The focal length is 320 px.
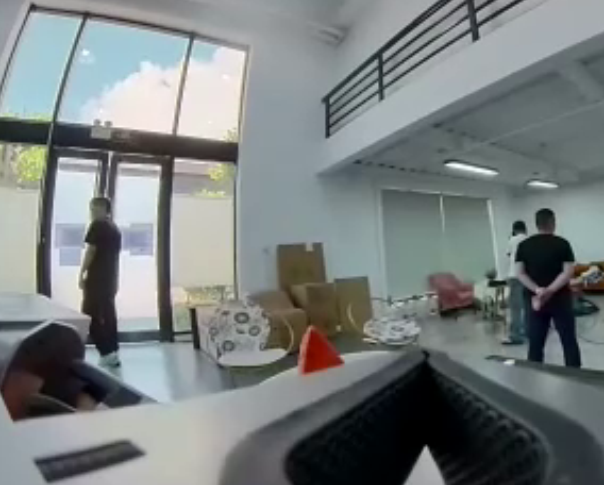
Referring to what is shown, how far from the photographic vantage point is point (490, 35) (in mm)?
1731

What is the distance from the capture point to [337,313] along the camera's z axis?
4.03m

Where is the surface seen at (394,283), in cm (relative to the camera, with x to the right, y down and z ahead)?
(140.1, 67.6, 492.9)

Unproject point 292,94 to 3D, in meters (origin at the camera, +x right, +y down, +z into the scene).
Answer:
(-0.230, -2.058, 4.409)

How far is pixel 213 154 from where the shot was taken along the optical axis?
13.955 feet

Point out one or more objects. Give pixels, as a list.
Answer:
- slice (317,352)

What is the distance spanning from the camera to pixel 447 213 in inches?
208.97

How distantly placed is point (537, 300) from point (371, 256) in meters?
2.95

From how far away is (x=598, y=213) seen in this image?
12.861 ft

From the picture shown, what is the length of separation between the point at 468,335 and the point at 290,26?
5125 millimetres

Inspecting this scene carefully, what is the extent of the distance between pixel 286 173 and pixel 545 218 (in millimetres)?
3266

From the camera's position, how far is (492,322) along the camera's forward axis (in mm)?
4087

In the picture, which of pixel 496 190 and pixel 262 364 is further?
pixel 496 190

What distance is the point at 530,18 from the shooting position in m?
1.40

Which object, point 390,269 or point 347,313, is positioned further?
point 390,269

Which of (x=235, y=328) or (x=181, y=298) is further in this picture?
(x=181, y=298)

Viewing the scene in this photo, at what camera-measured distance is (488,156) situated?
388.2 centimetres

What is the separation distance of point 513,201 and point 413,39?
14.704ft
